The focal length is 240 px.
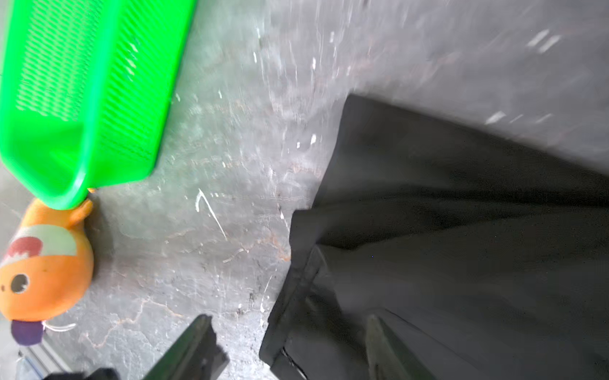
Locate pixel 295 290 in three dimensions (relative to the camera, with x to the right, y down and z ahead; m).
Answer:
(-0.009, 0.088, 0.230)

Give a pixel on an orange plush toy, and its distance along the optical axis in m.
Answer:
(42, 271), 0.292 m

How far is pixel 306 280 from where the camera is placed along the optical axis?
225mm

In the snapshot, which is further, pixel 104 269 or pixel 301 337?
pixel 104 269

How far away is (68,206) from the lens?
0.235 meters

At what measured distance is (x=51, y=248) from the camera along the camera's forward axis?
307mm

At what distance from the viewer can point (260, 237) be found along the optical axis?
0.253 m

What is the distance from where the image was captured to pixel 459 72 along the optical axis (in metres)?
0.190

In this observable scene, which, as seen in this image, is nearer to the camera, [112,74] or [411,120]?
[411,120]

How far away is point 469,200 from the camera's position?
183 mm

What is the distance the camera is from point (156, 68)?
0.268m

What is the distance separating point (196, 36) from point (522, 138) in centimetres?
34.4

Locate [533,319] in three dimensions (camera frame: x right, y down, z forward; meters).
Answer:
(0.149, 0.079, 0.168)

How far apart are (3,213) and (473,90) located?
78.9cm

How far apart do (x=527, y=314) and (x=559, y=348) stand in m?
0.024

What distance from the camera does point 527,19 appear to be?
0.176m

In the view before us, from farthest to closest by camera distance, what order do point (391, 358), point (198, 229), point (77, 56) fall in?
1. point (77, 56)
2. point (198, 229)
3. point (391, 358)

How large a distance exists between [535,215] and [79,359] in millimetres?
610
